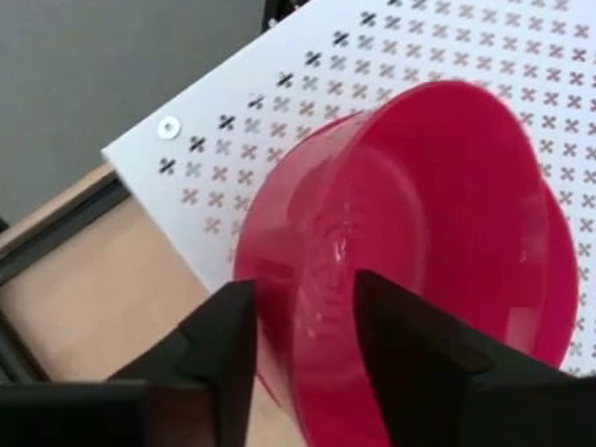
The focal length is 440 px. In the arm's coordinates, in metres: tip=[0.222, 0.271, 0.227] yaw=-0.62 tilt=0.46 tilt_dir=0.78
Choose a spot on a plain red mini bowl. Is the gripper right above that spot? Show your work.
Plain red mini bowl: pixel (406, 196)
Going straight down, the gripper lands at: (301, 285)
Error right in the picture: about 0.046 m
Error up in the picture: about 0.028 m
Picture right, in the arm's axes = (cos(yaw), sin(yaw)) = (cos(-0.62), sin(-0.62)) = (0.814, -0.581)
Picture up, in the arm's axes = (-sin(yaw), cos(yaw)) = (0.581, 0.814)
Move = error right * picture right + error up * picture up = 0.046 * (0.814, -0.581) + 0.028 * (0.581, 0.814) = (0.054, -0.004) m
Target = tip + move = (0.222, 0.271) + (0.054, -0.004) = (0.276, 0.267) m
Length of the move = sqrt(0.054^2 + (-0.004)^2) = 0.054 m
Lined up (within 0.02 m)? 0.054 >= 0.02, so no
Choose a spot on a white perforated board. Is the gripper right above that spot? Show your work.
White perforated board: pixel (504, 26)
Going straight down, the gripper lands at: (301, 285)
Error right in the picture: about 0.105 m
Error up in the picture: about 0.109 m
Picture right, in the arm's axes = (cos(yaw), sin(yaw)) = (cos(-0.62), sin(-0.62)) = (0.814, -0.581)
Picture up, in the arm's axes = (-sin(yaw), cos(yaw)) = (0.581, 0.814)
Move = error right * picture right + error up * picture up = 0.105 * (0.814, -0.581) + 0.109 * (0.581, 0.814) = (0.149, 0.028) m
Target = tip + move = (0.222, 0.271) + (0.149, 0.028) = (0.371, 0.299) m
Length of the move = sqrt(0.149^2 + 0.028^2) = 0.152 m
Lined up (within 0.02 m)? 0.152 >= 0.02, so no
